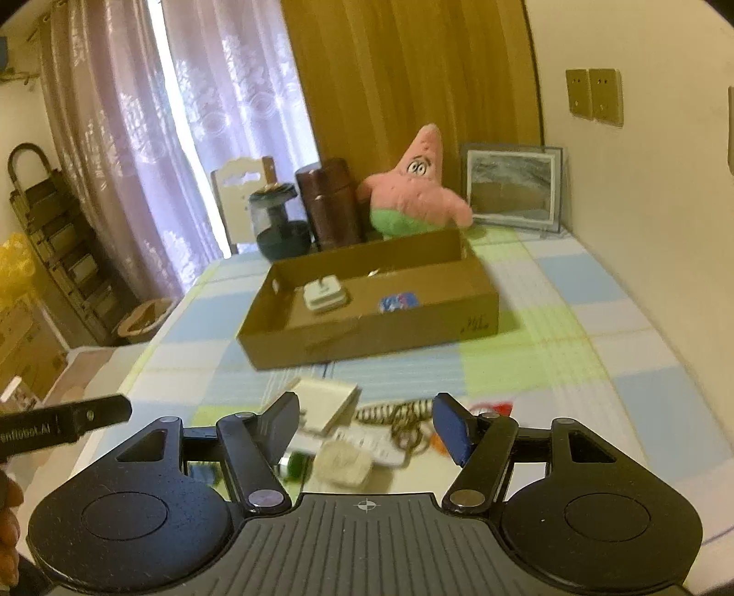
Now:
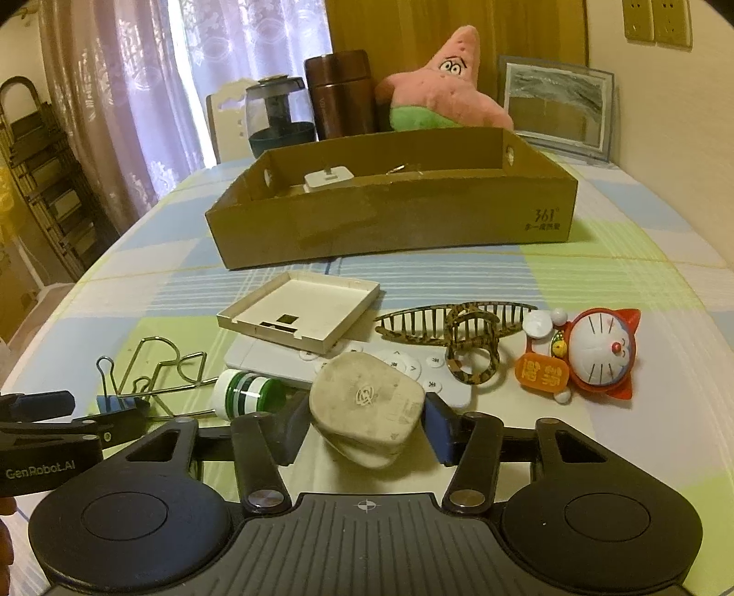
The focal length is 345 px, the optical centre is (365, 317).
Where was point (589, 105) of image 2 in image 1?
[540, 183]
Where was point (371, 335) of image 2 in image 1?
[351, 422]
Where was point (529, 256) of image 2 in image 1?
[464, 352]
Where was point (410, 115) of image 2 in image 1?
[385, 218]
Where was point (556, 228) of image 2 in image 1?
[486, 327]
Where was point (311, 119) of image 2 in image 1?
[305, 219]
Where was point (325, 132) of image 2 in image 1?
[318, 234]
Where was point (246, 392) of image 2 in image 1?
[281, 460]
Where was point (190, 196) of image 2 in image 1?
[214, 293]
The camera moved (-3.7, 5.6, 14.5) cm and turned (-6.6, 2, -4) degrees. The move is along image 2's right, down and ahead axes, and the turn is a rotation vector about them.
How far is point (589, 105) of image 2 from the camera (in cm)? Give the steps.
In image 1: (540, 183)
Lens distortion: too large to triangulate
Depth by eye ≈ 40.6 cm
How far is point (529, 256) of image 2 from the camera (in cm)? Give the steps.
In image 1: (464, 352)
Lens distortion: too large to triangulate
Depth by eye ≈ 27.2 cm
